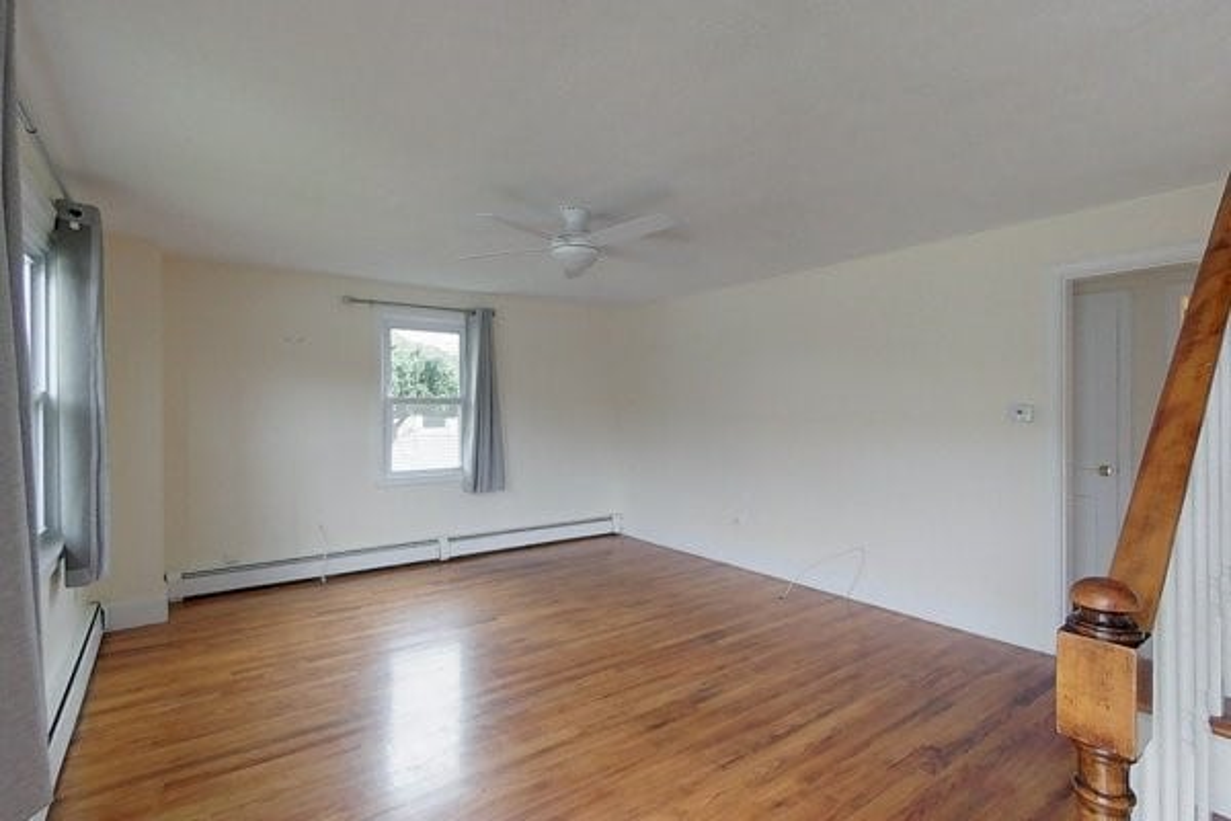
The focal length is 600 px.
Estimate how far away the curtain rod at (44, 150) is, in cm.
237.2
